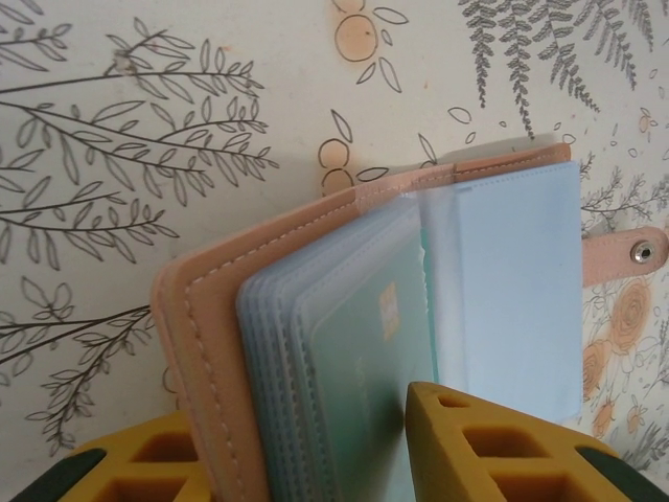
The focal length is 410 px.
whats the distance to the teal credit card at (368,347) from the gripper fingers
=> The teal credit card at (368,347) is 2.4 cm away.
